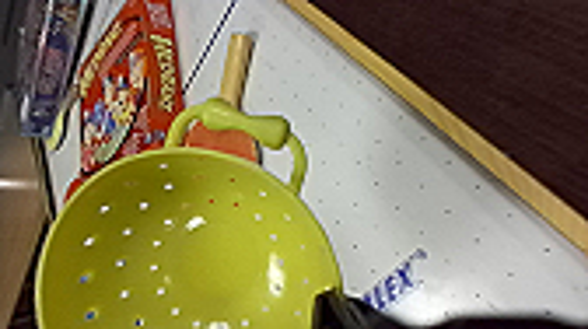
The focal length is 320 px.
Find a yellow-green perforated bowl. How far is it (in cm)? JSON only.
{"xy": [187, 246], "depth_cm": 16.4}
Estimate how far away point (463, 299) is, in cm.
21.4
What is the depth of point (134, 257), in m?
0.156
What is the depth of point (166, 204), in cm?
15.5
